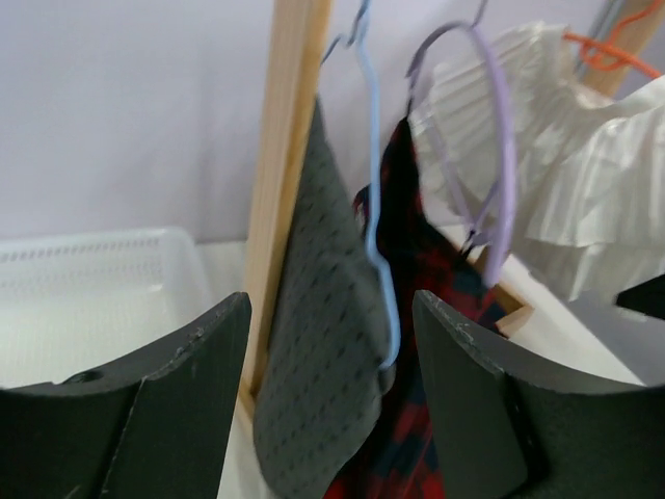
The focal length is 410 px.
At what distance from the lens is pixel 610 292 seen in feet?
1.80

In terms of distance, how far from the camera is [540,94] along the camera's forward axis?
55.3cm

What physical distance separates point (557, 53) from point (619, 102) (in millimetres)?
108

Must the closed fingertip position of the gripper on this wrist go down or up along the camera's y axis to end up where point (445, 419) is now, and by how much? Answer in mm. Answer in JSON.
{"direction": "down", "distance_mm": 27}

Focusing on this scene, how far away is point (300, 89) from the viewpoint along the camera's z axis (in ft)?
0.89

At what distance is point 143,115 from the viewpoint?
57.7 centimetres

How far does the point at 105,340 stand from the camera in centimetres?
58.6

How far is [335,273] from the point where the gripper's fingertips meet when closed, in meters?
0.15

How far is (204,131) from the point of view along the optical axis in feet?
2.06

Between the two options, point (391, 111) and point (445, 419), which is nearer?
point (445, 419)

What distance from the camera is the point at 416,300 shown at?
5.85 inches

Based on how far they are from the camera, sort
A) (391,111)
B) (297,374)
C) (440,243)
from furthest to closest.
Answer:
1. (391,111)
2. (440,243)
3. (297,374)

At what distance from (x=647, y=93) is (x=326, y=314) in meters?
0.47

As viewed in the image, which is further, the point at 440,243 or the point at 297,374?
the point at 440,243

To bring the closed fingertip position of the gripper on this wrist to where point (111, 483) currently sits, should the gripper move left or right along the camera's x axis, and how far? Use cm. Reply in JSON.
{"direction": "left", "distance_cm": 3.4}

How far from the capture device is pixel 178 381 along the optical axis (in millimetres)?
81

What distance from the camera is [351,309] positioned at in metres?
0.27

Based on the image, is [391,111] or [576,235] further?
[391,111]

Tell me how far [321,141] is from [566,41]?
38.5cm

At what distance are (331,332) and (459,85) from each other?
0.52 meters

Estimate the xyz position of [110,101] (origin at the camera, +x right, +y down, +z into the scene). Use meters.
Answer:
(-0.317, -0.215, 0.547)

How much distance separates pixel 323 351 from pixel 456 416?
20.7cm

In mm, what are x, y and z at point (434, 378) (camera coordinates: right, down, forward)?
(29, 37, 120)

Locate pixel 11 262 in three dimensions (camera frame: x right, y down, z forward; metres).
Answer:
(-0.470, 0.008, 0.566)

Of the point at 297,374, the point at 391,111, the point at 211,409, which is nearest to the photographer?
the point at 211,409

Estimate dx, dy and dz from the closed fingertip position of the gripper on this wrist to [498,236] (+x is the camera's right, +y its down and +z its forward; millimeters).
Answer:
(108, -31, 119)

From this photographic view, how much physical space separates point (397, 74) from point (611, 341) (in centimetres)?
69.6
